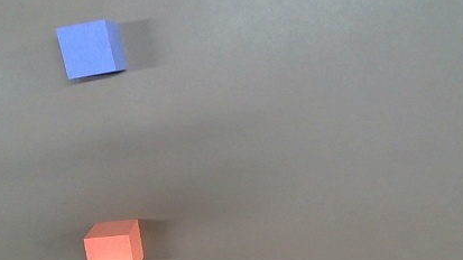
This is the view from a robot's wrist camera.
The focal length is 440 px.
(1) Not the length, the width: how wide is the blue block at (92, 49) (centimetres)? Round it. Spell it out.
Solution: seven centimetres
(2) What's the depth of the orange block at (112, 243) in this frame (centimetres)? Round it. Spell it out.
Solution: fifty-eight centimetres
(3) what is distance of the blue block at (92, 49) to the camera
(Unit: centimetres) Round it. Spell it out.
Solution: fifty-one centimetres
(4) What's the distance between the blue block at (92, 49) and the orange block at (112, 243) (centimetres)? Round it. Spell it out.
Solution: twenty-five centimetres
